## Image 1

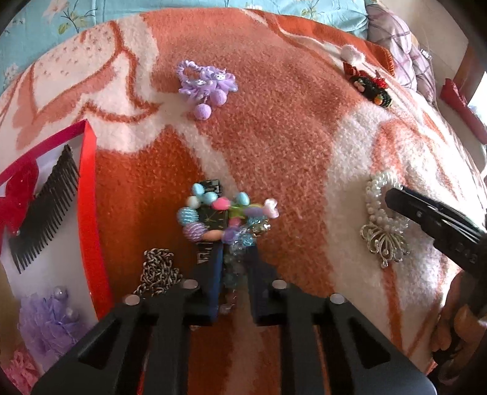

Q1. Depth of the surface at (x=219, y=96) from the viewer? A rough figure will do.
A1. Approximately 17 cm

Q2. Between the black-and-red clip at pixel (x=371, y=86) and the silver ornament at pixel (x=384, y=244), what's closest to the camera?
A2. The silver ornament

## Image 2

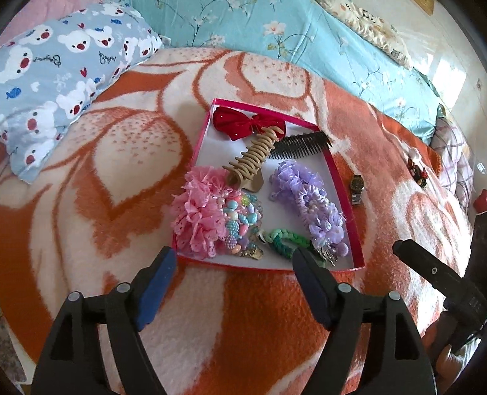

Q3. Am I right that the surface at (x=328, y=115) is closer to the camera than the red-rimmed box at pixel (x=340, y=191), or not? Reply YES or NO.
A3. NO

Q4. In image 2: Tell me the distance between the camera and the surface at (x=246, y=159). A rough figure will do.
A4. Approximately 20 cm

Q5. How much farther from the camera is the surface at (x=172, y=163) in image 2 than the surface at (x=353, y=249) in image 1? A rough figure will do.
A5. 12 cm

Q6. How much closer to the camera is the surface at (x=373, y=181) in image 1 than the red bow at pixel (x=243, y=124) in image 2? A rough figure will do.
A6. 16 cm

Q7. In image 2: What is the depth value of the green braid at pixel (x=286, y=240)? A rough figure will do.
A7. Approximately 20 cm

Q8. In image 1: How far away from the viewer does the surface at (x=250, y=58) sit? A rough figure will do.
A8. Approximately 22 cm

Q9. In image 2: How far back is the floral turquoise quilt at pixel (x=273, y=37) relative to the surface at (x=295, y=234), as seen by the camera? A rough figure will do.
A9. Approximately 21 cm

